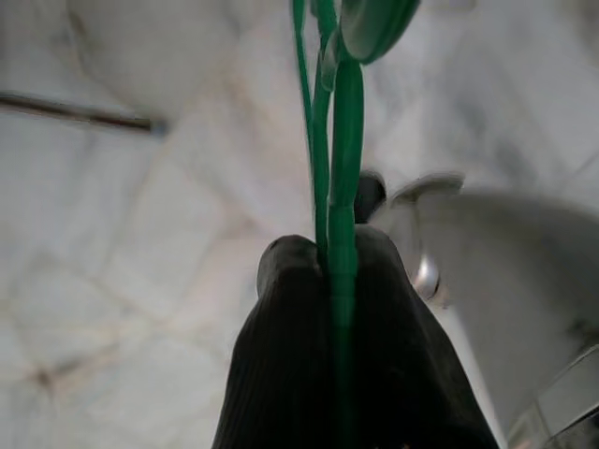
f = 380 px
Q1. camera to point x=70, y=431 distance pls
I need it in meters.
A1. 0.775 m

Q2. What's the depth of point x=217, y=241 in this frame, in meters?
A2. 0.638 m

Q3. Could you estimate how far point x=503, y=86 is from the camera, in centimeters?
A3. 59.0 cm

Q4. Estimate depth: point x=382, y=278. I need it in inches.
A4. 2.7 in

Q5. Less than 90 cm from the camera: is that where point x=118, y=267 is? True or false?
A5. true

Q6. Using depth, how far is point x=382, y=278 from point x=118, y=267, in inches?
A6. 26.7 in

